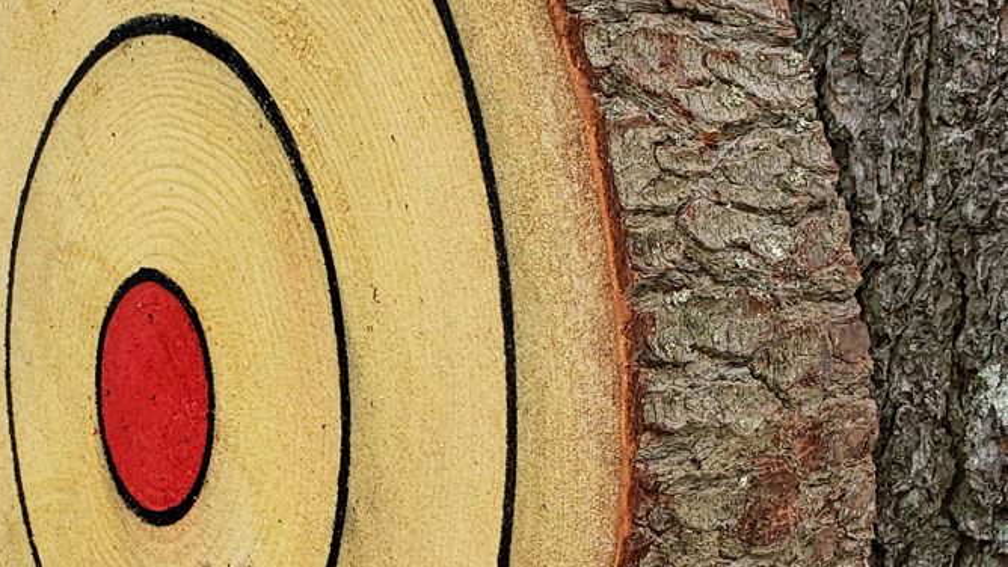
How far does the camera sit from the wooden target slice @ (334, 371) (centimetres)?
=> about 62.9 centimetres
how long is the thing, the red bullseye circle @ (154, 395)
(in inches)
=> about 2.9 inches
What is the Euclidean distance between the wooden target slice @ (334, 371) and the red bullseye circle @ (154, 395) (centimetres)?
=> about 8.4 centimetres
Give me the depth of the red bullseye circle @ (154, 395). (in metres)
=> about 0.692 metres
